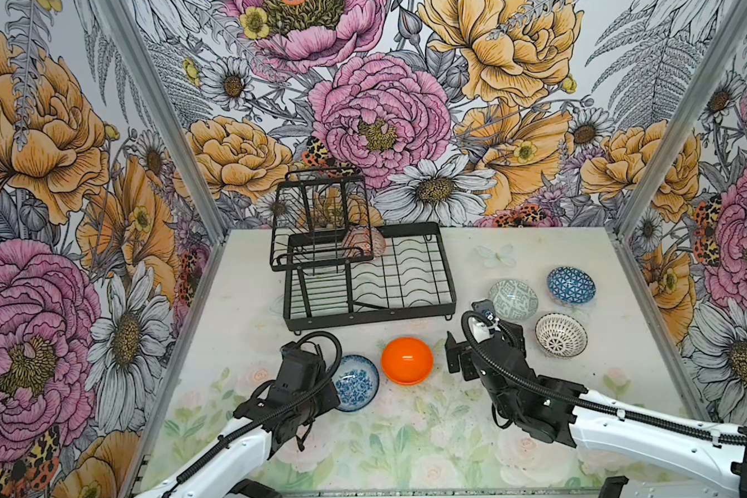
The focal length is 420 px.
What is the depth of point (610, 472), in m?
0.819
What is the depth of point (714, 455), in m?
0.447
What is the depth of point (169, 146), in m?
1.011
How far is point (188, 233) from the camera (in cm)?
111.5
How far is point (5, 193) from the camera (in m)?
0.599
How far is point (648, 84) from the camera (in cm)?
95.2
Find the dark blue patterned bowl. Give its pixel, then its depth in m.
(571, 285), 1.090 m
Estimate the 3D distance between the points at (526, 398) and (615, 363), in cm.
47.4
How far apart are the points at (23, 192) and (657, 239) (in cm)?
132.8
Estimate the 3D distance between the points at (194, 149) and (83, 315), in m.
0.498
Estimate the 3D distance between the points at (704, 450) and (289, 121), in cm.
98.4
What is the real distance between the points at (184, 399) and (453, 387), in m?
0.585
